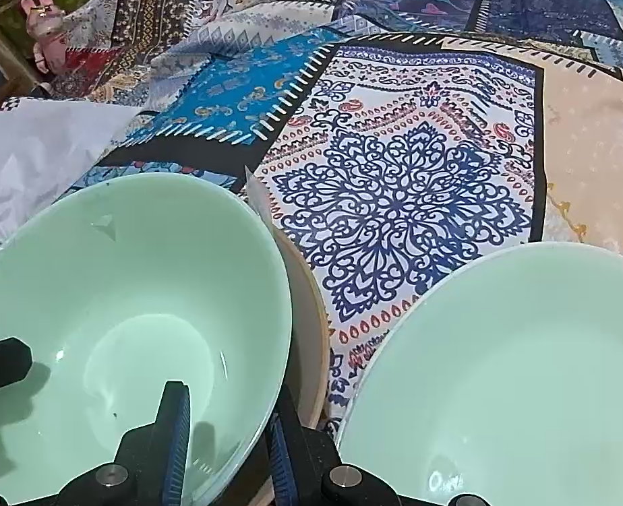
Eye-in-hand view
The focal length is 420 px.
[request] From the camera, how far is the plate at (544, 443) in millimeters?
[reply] about 130 millimeters
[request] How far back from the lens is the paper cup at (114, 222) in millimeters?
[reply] not in frame
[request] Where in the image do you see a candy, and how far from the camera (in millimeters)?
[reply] not in this picture
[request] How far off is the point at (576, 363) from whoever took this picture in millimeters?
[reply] about 143 millimeters
